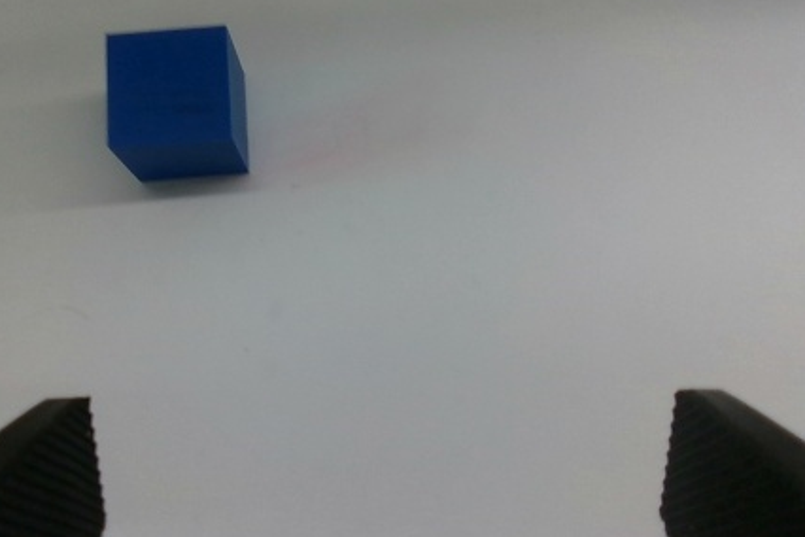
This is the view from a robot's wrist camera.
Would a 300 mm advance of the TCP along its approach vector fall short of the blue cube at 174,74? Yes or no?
No.

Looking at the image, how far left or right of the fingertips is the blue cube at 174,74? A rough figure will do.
Left: 0.08 m.

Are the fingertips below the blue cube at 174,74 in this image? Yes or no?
Yes.

